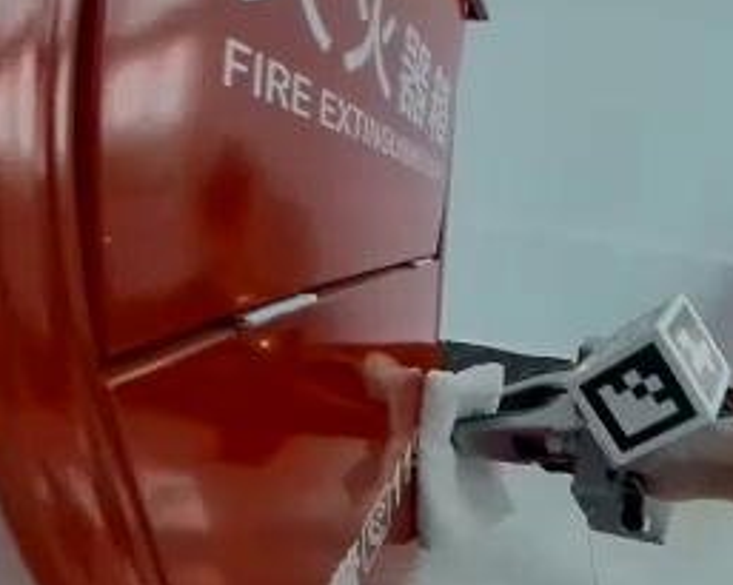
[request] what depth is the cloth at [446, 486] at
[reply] I'd estimate 32.3 centimeters.
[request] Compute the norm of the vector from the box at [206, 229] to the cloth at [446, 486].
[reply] Roughly 30.0 centimeters.
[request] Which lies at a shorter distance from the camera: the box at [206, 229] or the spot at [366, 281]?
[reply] Looks like the box at [206, 229].
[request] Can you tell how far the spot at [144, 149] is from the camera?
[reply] It's about 8.0 centimeters away.
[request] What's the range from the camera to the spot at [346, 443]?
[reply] It's roughly 18.7 centimeters from the lens.
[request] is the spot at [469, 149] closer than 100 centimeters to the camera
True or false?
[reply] true
